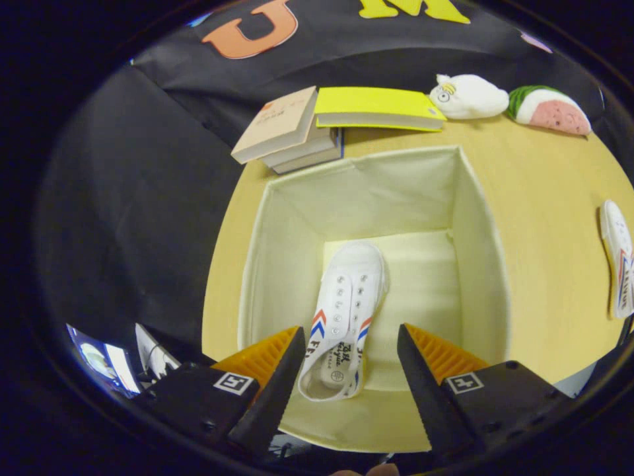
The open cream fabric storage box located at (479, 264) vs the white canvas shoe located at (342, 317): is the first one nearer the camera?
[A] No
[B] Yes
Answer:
[B] Yes
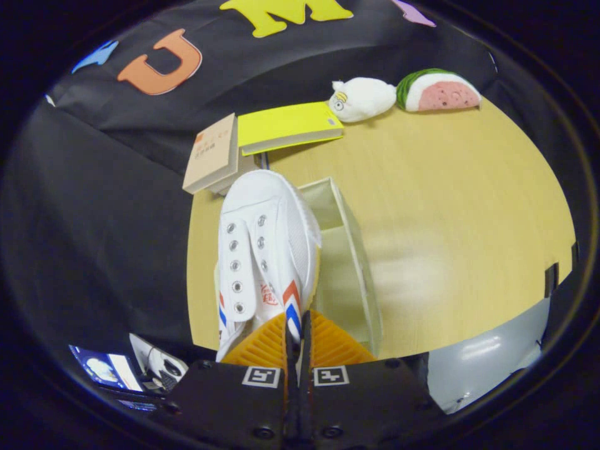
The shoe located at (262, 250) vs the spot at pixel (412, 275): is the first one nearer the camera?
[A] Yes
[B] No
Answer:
[A] Yes
